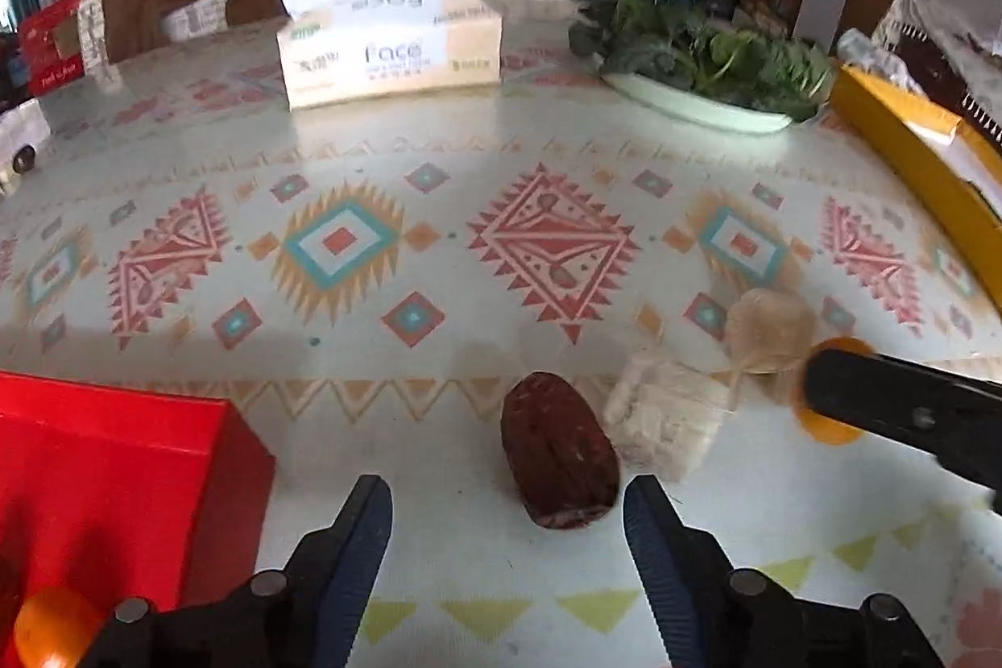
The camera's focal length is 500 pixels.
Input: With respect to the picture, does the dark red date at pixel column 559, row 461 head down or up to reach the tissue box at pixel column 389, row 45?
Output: up
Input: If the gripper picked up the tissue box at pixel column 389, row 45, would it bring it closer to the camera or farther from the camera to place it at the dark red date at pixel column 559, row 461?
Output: closer
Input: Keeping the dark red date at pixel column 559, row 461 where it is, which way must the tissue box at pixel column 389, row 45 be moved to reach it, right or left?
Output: right
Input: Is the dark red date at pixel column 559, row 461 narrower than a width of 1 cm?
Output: no
